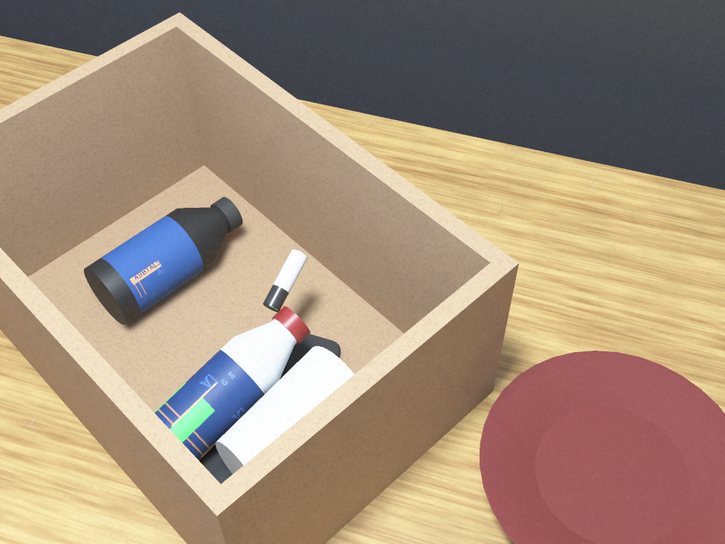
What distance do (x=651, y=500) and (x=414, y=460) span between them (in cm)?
18.0

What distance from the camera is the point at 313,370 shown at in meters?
0.701

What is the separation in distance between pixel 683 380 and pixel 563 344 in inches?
3.95

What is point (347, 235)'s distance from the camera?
0.779 metres

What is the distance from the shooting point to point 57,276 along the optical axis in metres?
0.845

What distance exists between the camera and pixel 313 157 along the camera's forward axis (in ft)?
2.442

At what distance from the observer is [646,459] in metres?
0.731

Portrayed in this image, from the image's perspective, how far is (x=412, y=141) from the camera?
3.117 ft

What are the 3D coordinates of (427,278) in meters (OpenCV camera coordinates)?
(0.050, 0.005, 0.717)

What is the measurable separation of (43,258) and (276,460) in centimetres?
39.7

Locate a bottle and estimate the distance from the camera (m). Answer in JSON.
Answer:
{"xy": [161, 258], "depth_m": 0.790}

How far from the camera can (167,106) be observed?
0.844 metres

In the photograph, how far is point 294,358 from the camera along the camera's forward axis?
0.780m

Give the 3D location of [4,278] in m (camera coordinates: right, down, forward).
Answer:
(-0.241, 0.004, 0.633)

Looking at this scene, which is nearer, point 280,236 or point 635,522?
point 635,522

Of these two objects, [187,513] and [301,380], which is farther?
[301,380]

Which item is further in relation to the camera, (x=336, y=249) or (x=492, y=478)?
(x=336, y=249)

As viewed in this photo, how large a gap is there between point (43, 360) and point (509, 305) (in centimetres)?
35.0
